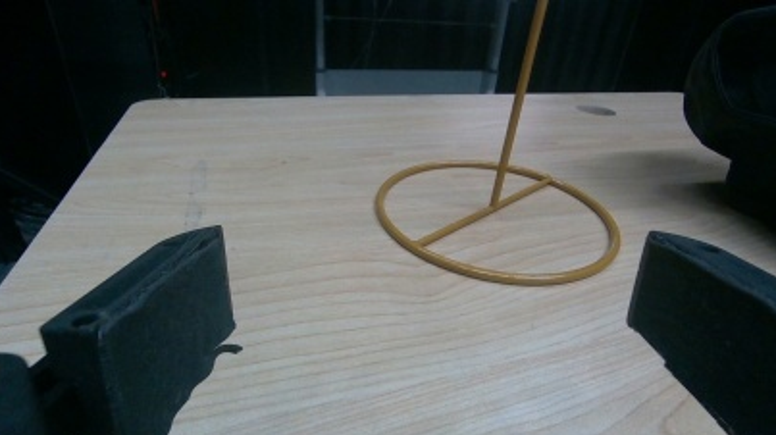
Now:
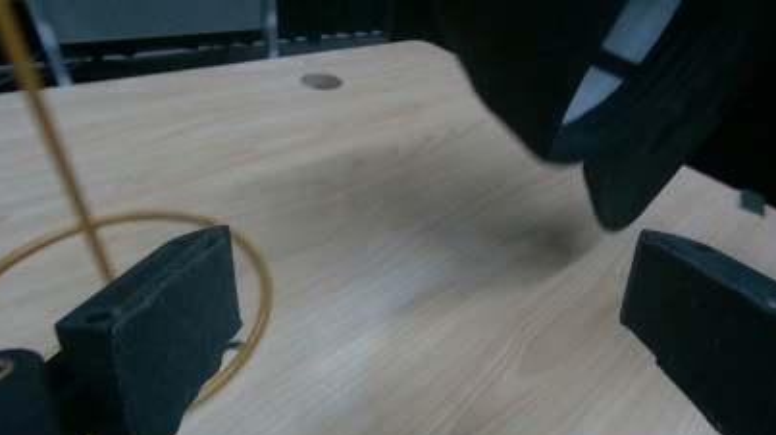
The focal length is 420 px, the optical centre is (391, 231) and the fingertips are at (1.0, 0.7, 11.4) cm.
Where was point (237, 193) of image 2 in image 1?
[555, 165]
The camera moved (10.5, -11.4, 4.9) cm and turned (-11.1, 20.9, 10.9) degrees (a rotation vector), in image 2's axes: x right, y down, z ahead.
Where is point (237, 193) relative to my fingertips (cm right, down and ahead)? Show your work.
In image 1: (555, 165)
Lens distortion: small
Without the rotation = (555, 165) rotated by (11.1, -20.9, -10.9) degrees = (376, 69)
Shift in x = 376 - 237 = 139 px
Pixels from centre = 376 - 391 = -15 px
Depth = (focal length × move right - pixels from centre × move ahead) / shift = (420 × 10.5 - (-15) × 4.9) / 139 = (4410 - (-73.5)) / 139 = 4483.5 / 139 = 32.3 cm
Right of the camera = (x - centre x) × depth / focal length = (237 - 391) × 32.3 / 420 = -11.8 cm
Down from the camera = (y - centre y) × depth / focal length = (193 - 231) × 32.3 / 420 = -2.9 cm
From the fingertips = (right, down, depth) - fingertips = (-11.8, -2.9, 32.3) - (1.0, 0.7, 11.4) = (-12.8, -3.6, 20.9) cm
Would closing now pinch that exact spot? no
